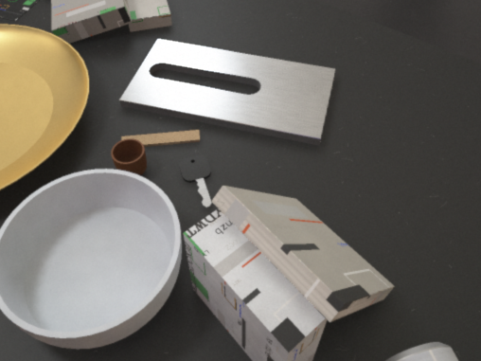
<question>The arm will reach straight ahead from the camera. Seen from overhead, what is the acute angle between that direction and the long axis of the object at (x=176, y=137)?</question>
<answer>83 degrees</answer>
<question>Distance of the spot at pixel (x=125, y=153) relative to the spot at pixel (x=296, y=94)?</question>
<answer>0.19m</answer>
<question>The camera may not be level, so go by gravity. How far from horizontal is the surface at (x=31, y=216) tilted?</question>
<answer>85 degrees</answer>
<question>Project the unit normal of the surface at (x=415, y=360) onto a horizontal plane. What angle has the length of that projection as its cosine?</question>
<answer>72 degrees</answer>
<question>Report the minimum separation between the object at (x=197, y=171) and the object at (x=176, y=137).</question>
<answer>0.02m</answer>
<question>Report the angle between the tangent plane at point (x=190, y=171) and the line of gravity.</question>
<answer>90 degrees</answer>
